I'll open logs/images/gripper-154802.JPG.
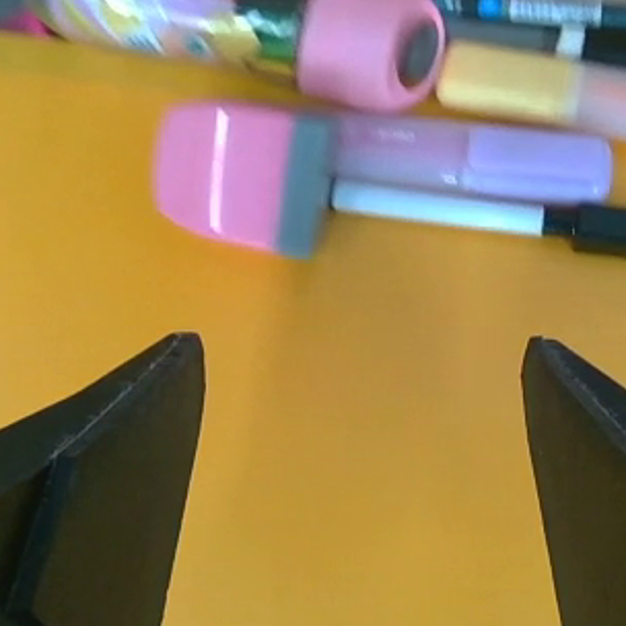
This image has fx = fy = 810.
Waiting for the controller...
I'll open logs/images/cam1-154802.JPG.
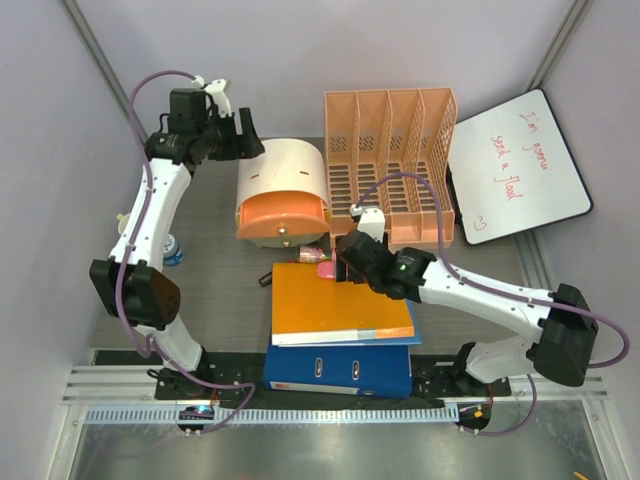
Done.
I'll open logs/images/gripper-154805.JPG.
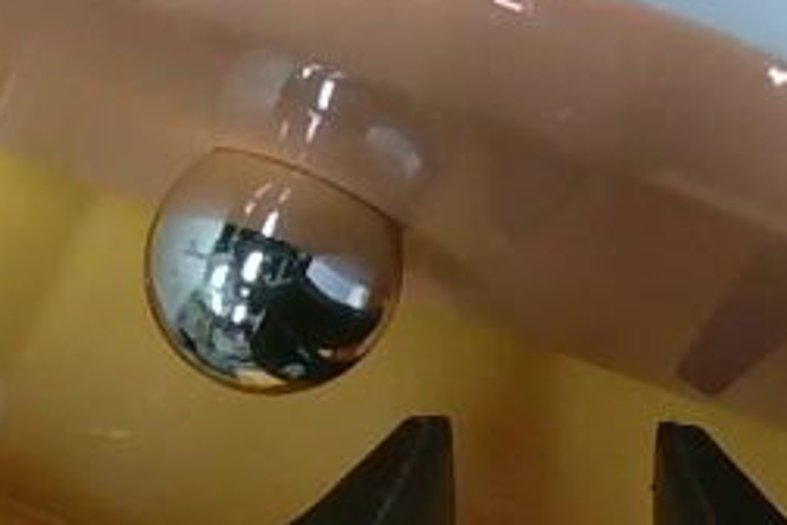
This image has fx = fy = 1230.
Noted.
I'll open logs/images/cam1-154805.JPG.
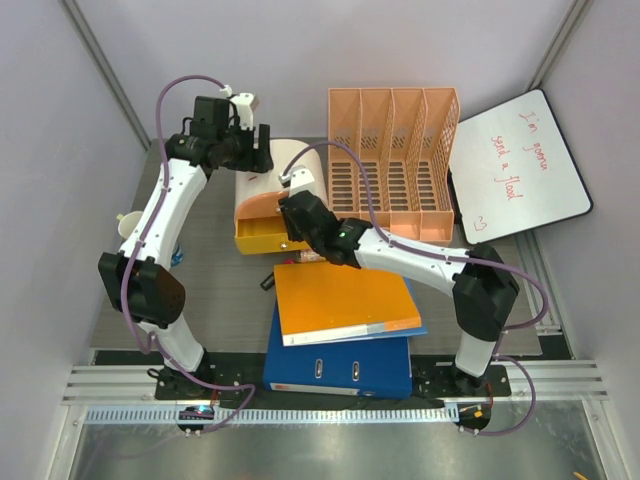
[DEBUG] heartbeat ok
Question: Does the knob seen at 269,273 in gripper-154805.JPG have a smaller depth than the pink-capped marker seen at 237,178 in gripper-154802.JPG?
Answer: Yes.

